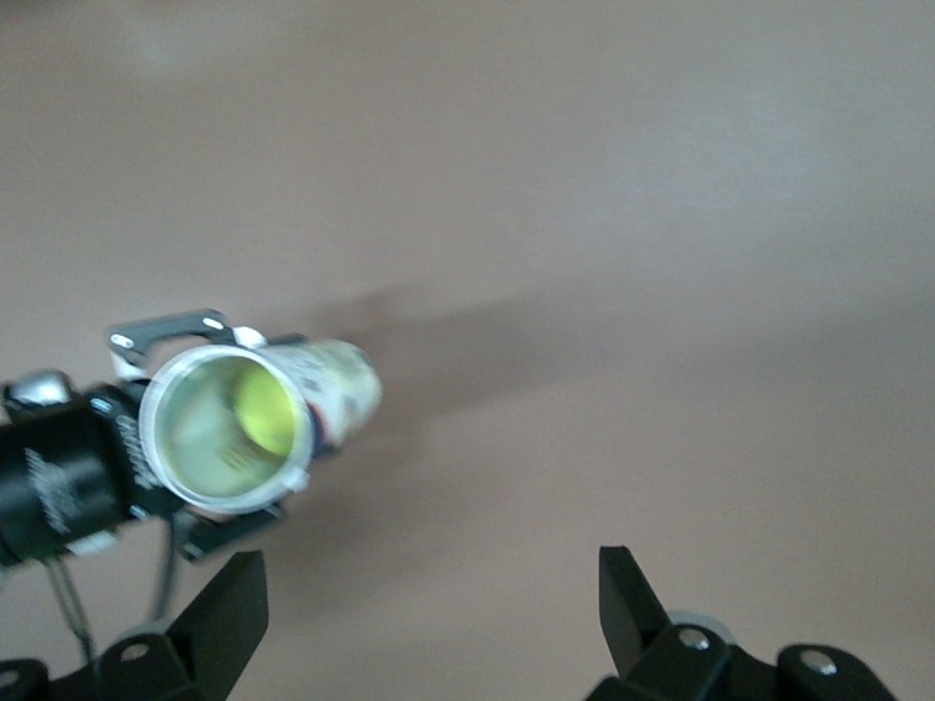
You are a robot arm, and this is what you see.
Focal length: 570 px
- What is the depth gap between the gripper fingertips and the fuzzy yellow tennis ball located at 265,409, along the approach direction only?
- 146mm
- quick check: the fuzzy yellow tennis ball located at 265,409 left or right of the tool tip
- left
